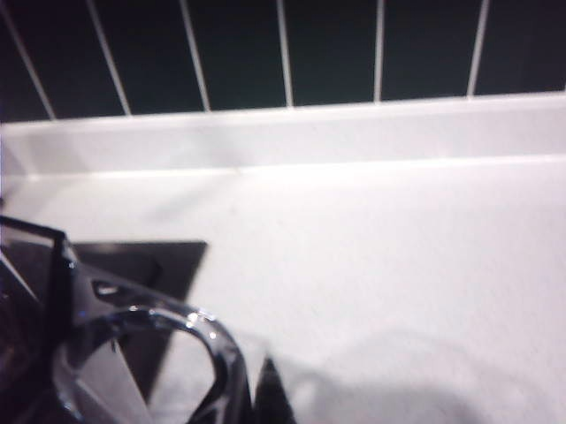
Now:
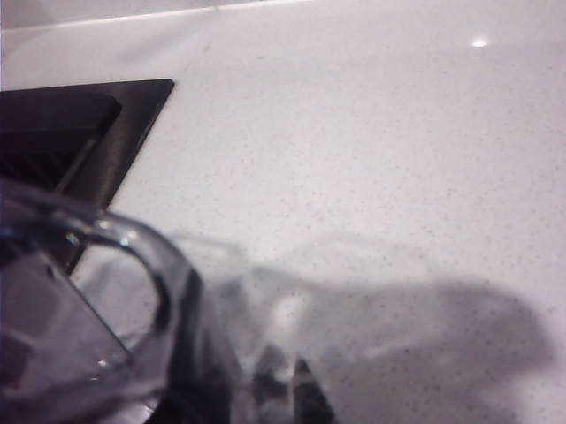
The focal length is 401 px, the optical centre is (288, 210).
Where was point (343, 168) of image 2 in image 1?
[365, 341]
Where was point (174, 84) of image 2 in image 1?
[208, 246]
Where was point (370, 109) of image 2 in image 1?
[380, 281]
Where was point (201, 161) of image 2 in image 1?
[240, 328]
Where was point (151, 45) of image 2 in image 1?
[182, 203]
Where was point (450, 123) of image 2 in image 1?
[447, 300]
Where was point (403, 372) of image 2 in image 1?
out of view
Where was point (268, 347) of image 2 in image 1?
out of view
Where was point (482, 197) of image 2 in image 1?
[482, 377]
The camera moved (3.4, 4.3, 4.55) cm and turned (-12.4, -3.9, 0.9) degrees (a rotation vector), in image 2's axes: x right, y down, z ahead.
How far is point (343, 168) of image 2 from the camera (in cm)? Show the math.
Match in image 1: (365, 341)
Lens distortion: small
Corrected for the turn = (365, 341) rotated by (12.4, 3.9, -0.9) degrees = (391, 250)
Parallax in y = 250 − 168 = 82 px
Pixels from centre = 250 − 210 = 40 px
Depth = (focal length × move down − pixels from centre × move ahead) ÷ parallax = (401 × 4.3 − 40 × 4.55) ÷ 82 = (1724.3 − 182) ÷ 82 = 1542.3 ÷ 82 = 18.8 cm
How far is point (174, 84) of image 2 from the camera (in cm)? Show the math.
Match in image 1: (208, 246)
Lens distortion: small
Corrected for the turn = (208, 246) rotated by (12.4, 3.9, -0.9) degrees = (236, 160)
Parallax in y = 160 − 84 = 76 px
Pixels from centre = 160 − 210 = -50 px
Depth = (focal length × move down − pixels from centre × move ahead) ÷ parallax = (401 × 4.3 − (-50) × 4.55) ÷ 76 = (1724.3 − (-227.5)) ÷ 76 = 1951.8 ÷ 76 = 25.7 cm
